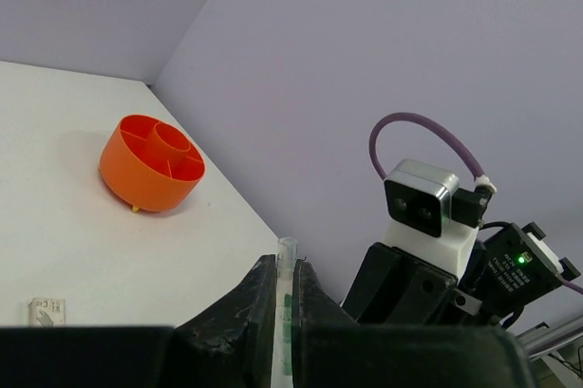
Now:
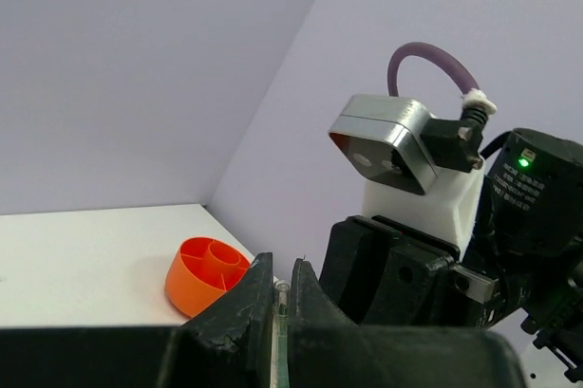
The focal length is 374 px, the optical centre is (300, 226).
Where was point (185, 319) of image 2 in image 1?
[123, 205]
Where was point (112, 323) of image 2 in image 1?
[34, 199]
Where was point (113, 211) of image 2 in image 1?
[32, 68]
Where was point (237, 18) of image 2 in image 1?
out of view
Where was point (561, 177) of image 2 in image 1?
moved
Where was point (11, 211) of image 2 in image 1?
out of view
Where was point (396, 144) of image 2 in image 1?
moved
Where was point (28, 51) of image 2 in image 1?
out of view
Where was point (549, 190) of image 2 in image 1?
moved
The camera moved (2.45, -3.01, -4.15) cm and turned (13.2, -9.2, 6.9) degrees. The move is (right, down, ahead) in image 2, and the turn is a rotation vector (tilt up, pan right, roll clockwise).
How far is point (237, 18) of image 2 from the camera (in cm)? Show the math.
Same point in image 1: out of view, so can't triangulate
Depth by eye ≈ 71.8 cm
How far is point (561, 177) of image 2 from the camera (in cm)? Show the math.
Same point in image 1: it moved, so can't triangulate
Depth by eye ≈ 17.4 cm
